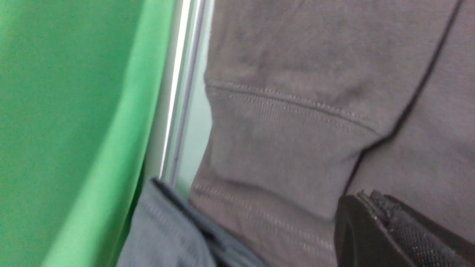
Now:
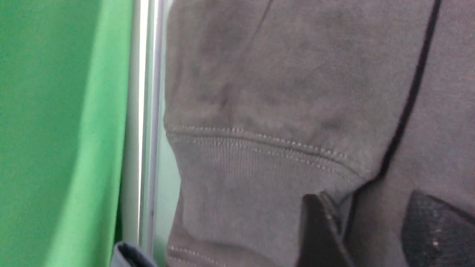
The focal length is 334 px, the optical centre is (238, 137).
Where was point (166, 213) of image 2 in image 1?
[191, 160]
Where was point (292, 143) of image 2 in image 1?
[317, 104]
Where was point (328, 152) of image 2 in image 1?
[348, 113]
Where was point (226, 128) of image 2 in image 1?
[260, 87]
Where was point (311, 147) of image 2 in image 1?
[333, 108]
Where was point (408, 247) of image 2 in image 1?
on the gripper
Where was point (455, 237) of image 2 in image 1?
on the gripper
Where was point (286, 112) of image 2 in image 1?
[315, 81]
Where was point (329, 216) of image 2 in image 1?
on the gripper
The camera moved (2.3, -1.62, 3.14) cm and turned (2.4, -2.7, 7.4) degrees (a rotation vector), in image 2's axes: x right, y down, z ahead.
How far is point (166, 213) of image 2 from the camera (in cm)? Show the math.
Match in image 1: (191, 160)
Lens distortion: small
Without the rotation = (191, 160) rotated by (-2.4, 2.7, -7.4) degrees = (211, 179)
Shift in x = 211 - 166 = 45 px
Pixels from centre = 211 - 238 = -27 px
Depth = (focal length * move right - pixels from centre * move ahead) / shift = (334 * 2.3 - (-27) * 3.14) / 45 = (768.2 - (-84.78)) / 45 = 852.98 / 45 = 19.0 cm
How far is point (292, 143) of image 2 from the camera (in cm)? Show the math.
Match in image 1: (317, 104)
Lens distortion: small
Without the rotation = (317, 104) rotated by (-2.4, 2.7, -7.4) degrees = (329, 107)
Shift in x = 329 - 292 = 37 px
Pixels from centre = 329 - 238 = 91 px
Depth = (focal length * move right - pixels from centre * move ahead) / shift = (334 * 2.3 - 91 * 3.14) / 37 = (768.2 - 285.74) / 37 = 482.46 / 37 = 13.0 cm
